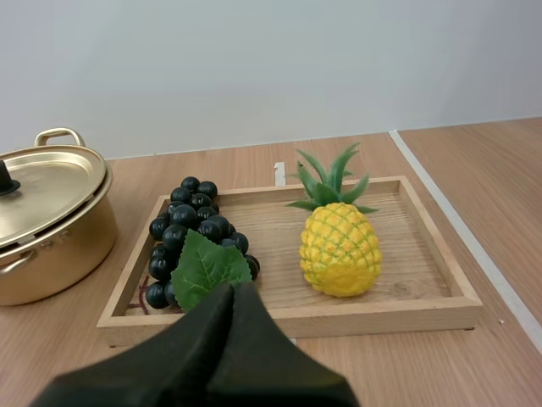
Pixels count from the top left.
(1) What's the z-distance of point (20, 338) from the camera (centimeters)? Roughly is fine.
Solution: 26
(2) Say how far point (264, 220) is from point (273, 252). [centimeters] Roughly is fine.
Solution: 5
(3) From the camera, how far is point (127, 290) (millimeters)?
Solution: 262
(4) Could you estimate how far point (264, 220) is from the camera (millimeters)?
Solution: 329
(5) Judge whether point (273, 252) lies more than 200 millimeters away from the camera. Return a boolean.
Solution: True
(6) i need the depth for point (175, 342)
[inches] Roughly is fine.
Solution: 3
